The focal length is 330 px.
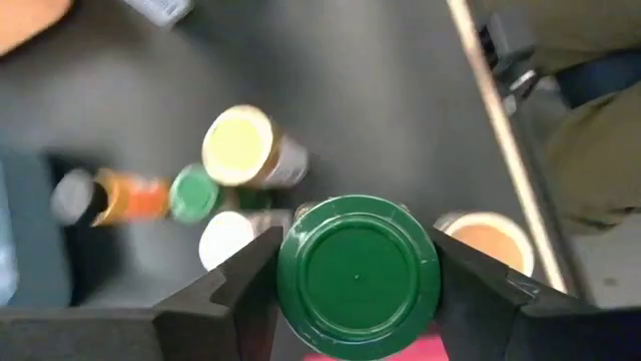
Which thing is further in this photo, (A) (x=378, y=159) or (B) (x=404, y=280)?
(A) (x=378, y=159)

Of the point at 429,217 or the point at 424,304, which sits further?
the point at 429,217

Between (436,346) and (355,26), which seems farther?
(355,26)

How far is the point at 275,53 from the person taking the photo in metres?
0.383

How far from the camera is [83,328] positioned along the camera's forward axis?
1.37 inches

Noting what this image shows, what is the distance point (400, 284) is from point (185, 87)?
1.344ft

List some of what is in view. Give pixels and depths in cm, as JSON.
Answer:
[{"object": "green-lidded spice jar", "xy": [358, 273], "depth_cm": 8.2}, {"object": "tan-lidded jar", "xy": [488, 241], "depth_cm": 20.8}]

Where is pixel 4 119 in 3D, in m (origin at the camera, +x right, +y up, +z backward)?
(-0.481, 0.096, -0.485)

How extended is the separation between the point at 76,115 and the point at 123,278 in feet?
0.782

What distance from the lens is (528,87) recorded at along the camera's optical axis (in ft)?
1.005

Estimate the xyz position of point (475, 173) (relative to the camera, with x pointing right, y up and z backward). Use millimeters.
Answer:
(150, 9, -320)

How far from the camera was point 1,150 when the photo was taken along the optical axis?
38.9cm

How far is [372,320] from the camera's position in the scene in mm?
82

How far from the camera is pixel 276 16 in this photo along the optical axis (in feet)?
1.268

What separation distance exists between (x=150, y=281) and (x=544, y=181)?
0.455m

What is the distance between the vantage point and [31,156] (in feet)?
1.393

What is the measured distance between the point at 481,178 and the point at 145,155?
40.0 cm

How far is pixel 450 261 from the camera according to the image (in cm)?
8.3
